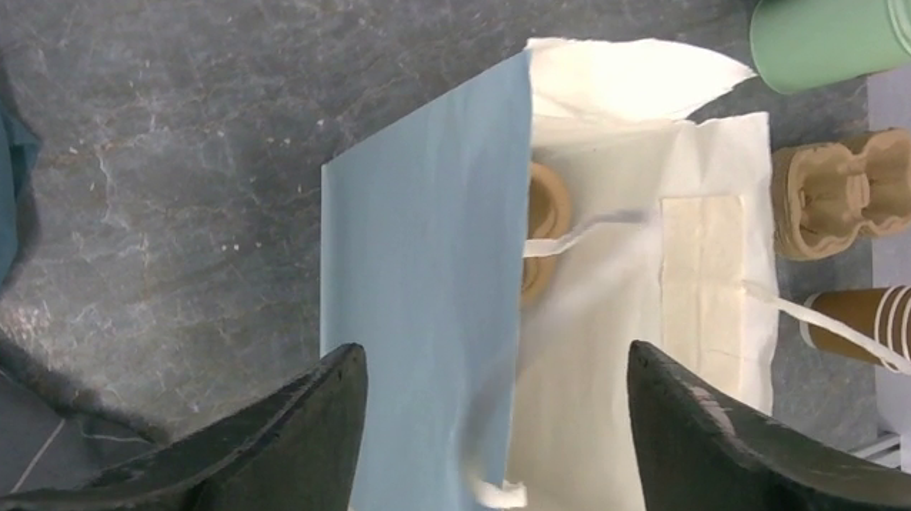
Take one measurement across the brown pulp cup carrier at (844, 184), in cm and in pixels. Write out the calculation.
Physical size ≈ 9.5 cm
Endpoints: (837, 143), (854, 238)
Apparent size = √((854 − 837)² + (238 − 143)²) = 97 px
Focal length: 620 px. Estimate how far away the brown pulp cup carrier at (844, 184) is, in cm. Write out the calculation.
Depth = focal length × physical size / apparent size = 620 × 9.5 / 97 = 60.7 cm
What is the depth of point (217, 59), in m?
0.386
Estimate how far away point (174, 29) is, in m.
0.373
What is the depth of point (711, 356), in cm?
26.4
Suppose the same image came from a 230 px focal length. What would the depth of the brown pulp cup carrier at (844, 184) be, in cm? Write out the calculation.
Depth = focal length × physical size / apparent size = 230 × 9.5 / 97 = 22.5 cm
